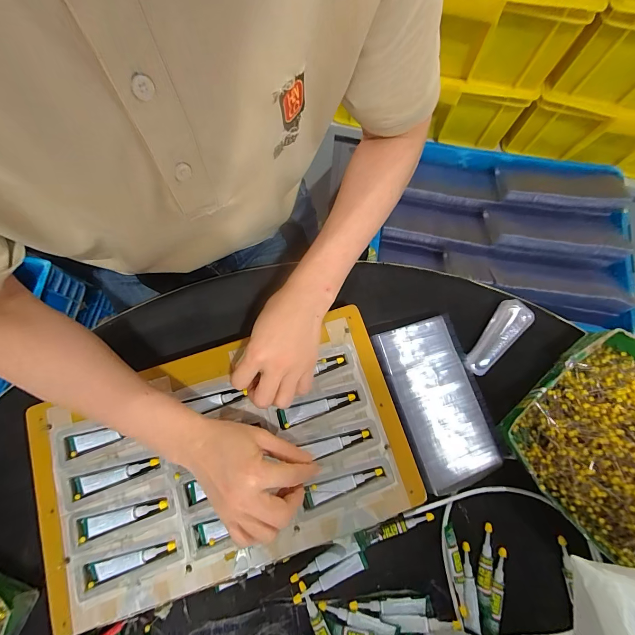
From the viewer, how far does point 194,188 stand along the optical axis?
0.750 ft

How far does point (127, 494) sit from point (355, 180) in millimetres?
403

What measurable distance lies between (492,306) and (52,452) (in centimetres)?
54.3

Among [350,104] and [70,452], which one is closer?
[350,104]

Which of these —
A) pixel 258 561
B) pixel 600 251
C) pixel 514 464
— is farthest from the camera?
pixel 600 251

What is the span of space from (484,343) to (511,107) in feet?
1.629

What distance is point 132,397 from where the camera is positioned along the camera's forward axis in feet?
0.955

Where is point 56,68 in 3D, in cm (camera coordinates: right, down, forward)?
(-12.0, -11.4, 14.9)

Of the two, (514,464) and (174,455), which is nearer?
(174,455)

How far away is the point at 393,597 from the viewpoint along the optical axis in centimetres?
34.4

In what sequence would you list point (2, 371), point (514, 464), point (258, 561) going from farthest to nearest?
point (514, 464), point (258, 561), point (2, 371)

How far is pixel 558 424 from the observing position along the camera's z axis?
0.365 m

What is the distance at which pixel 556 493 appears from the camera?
358 millimetres

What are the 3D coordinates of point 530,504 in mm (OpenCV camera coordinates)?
(249, 218, 374)

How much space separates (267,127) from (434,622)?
0.484 m

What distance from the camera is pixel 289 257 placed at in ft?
1.644

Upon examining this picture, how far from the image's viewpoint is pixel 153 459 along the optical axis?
1.143 ft

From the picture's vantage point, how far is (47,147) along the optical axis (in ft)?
0.578

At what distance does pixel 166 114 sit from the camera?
182 millimetres

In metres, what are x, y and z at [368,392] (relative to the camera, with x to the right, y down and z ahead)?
(0.057, 0.084, 0.361)

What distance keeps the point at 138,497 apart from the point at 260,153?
0.354 m

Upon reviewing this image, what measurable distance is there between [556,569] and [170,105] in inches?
21.84

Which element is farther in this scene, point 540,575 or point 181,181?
point 540,575
